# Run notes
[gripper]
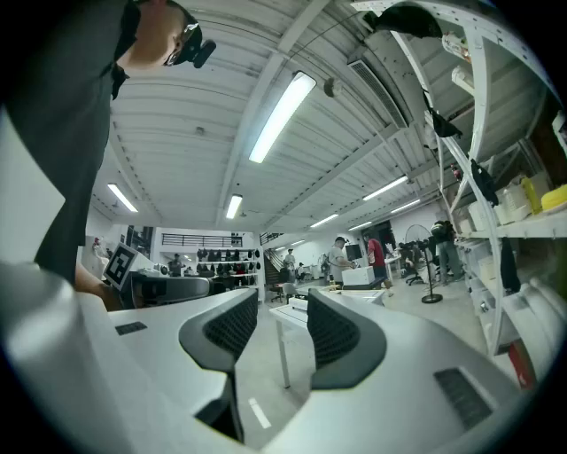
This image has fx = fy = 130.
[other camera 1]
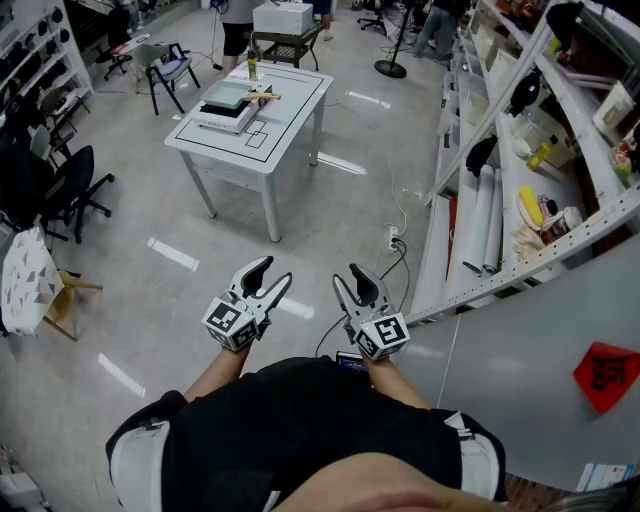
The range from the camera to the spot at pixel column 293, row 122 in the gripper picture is 1.57 m.
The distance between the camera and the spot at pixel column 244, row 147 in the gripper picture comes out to 1.87 m.
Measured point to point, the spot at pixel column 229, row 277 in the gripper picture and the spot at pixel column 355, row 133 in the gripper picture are 4.37 m apart.
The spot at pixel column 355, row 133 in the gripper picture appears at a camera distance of 1.76 m.
